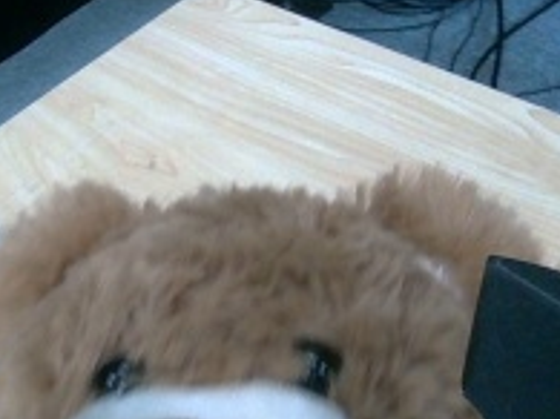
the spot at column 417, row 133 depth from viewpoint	18 inches
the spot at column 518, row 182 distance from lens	17 inches
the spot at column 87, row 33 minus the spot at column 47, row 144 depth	45 inches
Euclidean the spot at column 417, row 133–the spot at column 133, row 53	10 inches
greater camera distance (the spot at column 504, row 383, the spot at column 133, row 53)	The spot at column 133, row 53
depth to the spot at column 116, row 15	66 inches
